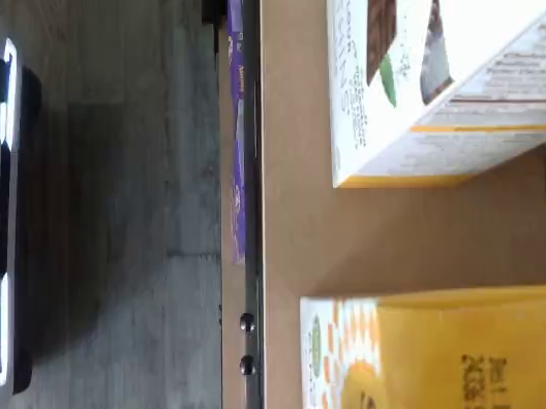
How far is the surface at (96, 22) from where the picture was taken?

Around 101.8 cm.

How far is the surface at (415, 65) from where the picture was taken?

Around 15.3 cm.

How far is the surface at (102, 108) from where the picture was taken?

Around 99.7 cm.

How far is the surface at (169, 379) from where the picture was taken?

Around 94.1 cm.

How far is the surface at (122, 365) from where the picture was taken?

Around 93.8 cm.

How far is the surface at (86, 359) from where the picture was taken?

Around 93.4 cm.

